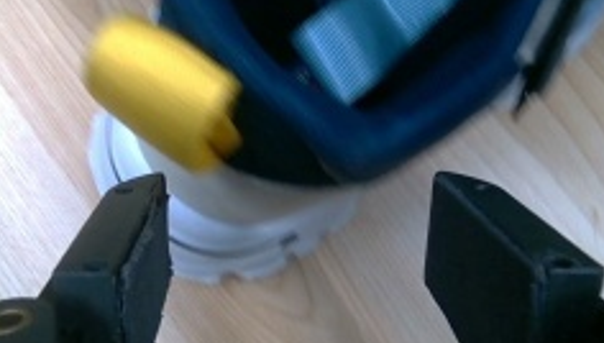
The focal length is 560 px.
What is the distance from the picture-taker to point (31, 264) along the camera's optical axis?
17.5cm

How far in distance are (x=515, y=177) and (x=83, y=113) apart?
0.15 meters

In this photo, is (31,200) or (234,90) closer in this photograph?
(234,90)

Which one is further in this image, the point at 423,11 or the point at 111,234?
the point at 423,11

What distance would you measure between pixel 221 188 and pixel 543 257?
0.306 ft

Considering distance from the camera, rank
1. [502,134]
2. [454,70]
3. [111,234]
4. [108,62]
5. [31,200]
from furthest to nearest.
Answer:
[502,134], [31,200], [454,70], [108,62], [111,234]

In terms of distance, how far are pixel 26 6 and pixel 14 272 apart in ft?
0.30

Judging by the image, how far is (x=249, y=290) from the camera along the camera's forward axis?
0.607 ft

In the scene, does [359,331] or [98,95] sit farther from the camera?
[359,331]

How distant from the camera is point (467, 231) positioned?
90 millimetres

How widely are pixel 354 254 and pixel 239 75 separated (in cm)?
9.3

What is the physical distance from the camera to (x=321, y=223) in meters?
0.18

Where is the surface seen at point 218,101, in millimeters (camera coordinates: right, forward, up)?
(-18, 117, 15)

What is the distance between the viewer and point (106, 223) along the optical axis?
0.269ft

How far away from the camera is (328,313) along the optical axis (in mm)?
188

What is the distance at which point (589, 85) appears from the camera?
218 mm

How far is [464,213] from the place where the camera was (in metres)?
0.09

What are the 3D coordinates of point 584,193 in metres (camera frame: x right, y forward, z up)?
(0.101, 0.210, -0.008)

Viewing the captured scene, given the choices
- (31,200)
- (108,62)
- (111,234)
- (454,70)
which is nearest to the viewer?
(111,234)

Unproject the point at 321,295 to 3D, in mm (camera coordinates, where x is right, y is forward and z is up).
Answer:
(6, 188, -42)

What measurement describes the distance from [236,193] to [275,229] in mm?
22

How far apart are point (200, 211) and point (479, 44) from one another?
88 mm

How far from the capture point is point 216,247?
170mm
